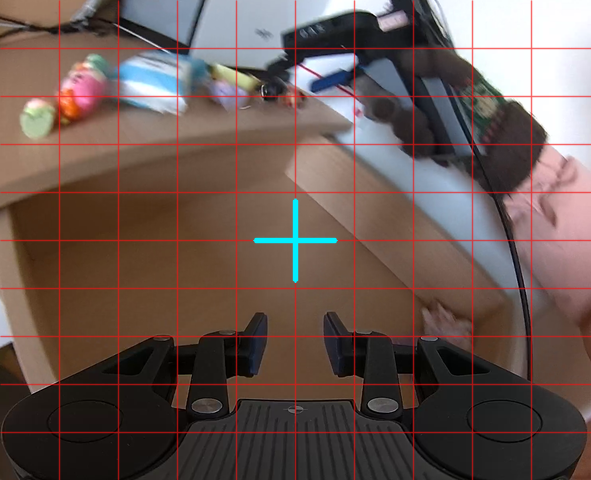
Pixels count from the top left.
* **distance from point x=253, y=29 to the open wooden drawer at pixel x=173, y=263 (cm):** 30.2
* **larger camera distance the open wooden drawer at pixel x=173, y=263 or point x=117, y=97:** open wooden drawer at pixel x=173, y=263
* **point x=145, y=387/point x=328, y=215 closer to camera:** point x=145, y=387
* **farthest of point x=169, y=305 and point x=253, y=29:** point x=253, y=29
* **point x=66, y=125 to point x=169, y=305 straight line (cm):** 18.1
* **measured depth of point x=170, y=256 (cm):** 28.3
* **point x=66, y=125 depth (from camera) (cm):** 17.0
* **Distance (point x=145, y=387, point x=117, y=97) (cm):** 24.2
